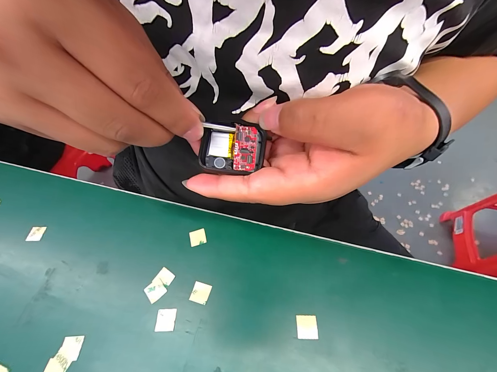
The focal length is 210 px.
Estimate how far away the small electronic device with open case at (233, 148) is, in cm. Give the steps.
Edge pixels: (199, 147), (266, 147)
True span ≈ 4.6 cm
Span in pixels = 266 - 199 = 67 px
Distance = focal length * true span / span in pixels = 210 * 4.6 / 67 = 14.4 cm
